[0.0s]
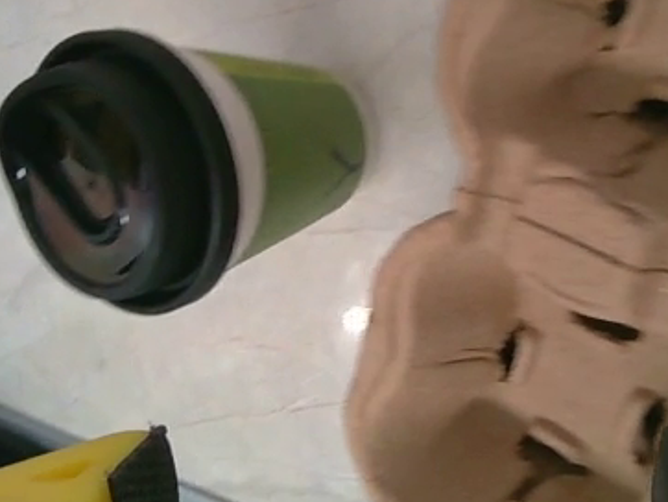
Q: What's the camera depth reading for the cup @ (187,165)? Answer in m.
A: About 0.207 metres
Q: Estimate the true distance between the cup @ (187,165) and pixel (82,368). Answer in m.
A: About 0.275 metres
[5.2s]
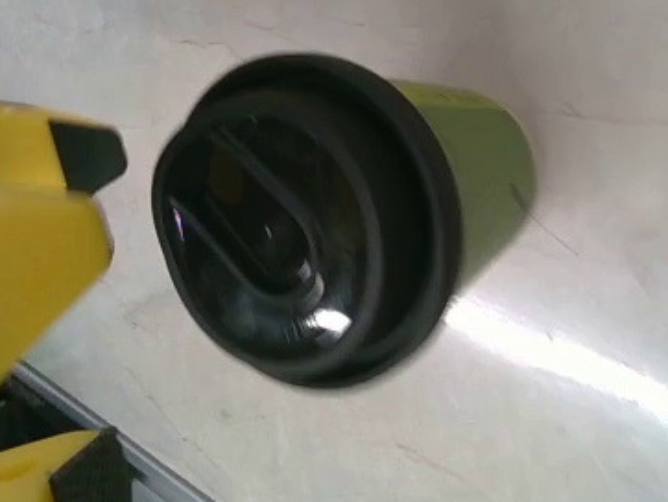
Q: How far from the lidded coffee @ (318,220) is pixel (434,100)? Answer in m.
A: About 0.061 metres
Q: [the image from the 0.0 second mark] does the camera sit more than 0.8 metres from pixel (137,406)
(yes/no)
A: No
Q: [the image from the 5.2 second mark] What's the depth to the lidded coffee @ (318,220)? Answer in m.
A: About 0.171 metres
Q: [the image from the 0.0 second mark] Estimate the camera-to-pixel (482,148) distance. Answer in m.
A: About 0.180 metres
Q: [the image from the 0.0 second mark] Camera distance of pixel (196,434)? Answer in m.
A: About 0.405 metres
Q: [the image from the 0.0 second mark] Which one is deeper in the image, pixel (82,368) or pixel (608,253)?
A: Pixel (82,368)
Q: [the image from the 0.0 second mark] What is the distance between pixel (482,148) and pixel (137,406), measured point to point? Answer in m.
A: About 0.307 metres
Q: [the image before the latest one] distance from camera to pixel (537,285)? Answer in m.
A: About 0.175 metres
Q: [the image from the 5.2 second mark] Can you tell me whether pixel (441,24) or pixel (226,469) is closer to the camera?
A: Pixel (441,24)
